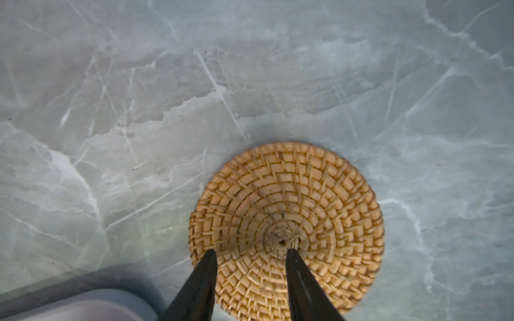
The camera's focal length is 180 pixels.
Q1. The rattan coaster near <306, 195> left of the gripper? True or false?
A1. false

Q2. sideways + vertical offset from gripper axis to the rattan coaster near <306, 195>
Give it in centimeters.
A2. Shift 2.9 centimeters right and 2.6 centimeters up.

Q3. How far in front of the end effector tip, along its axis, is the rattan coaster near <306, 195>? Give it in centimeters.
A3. Roughly 1.7 centimeters ahead of the tips.

